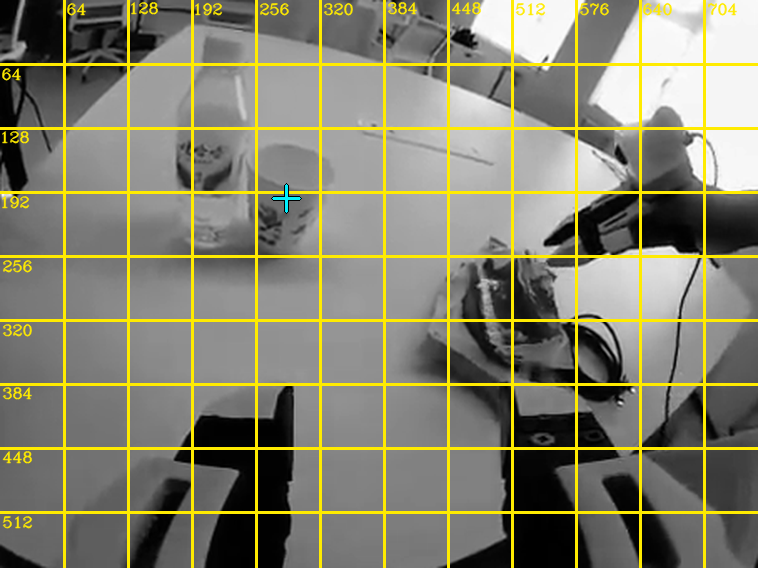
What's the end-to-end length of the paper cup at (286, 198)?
94mm.

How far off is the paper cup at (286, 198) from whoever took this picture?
257mm.

